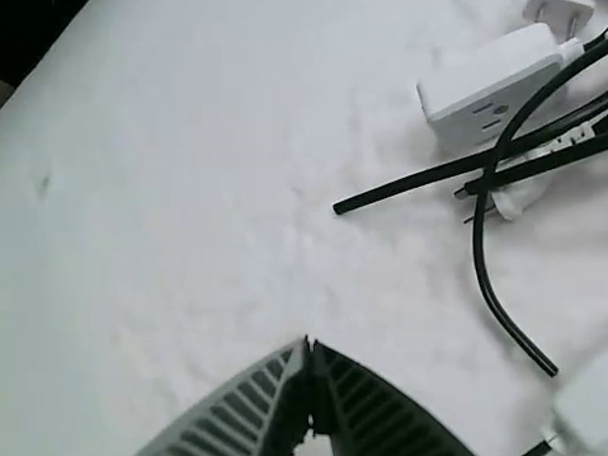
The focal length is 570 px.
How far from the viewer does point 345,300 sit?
0.795 feet

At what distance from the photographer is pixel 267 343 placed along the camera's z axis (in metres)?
0.263

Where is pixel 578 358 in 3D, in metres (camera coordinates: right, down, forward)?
(0.088, 0.042, 0.177)

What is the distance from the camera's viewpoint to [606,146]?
0.579ft

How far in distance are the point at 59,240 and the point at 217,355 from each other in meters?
0.189

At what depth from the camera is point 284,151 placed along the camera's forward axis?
29.3 centimetres

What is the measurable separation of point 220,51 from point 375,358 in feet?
0.719

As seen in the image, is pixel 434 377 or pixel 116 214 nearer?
pixel 434 377

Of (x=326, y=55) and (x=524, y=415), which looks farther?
(x=326, y=55)

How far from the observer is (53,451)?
34.2cm

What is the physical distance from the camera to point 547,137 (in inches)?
7.58

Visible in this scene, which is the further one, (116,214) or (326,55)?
(116,214)

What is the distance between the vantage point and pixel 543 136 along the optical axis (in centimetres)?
19.3

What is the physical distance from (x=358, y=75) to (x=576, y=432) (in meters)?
0.182

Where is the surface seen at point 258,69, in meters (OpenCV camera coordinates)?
(-0.025, -0.088, 0.327)

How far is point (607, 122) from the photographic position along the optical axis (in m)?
0.180

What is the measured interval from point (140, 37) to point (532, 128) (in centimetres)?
30.8

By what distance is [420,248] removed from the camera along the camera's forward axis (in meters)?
0.226

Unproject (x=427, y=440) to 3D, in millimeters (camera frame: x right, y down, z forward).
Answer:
(21, 36, 94)

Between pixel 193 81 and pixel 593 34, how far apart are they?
235mm

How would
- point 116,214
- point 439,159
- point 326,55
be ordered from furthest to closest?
point 116,214
point 326,55
point 439,159

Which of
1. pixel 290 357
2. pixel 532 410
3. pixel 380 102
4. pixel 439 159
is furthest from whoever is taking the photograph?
pixel 380 102

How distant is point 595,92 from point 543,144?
29 millimetres
